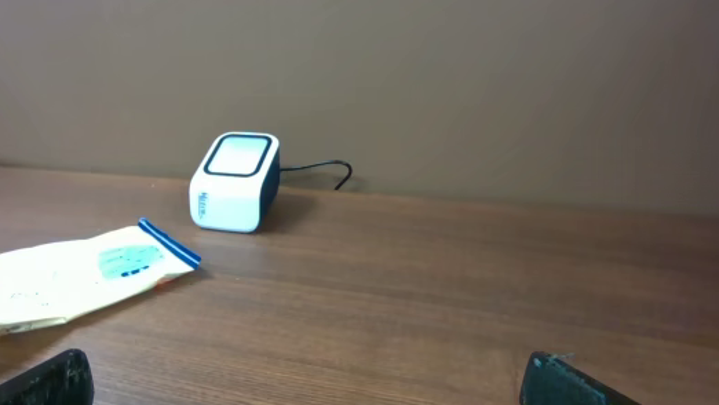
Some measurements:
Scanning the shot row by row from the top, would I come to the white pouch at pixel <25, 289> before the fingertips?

yes

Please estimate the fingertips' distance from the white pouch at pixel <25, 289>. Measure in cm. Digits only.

36.9

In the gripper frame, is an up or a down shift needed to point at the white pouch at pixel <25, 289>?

down

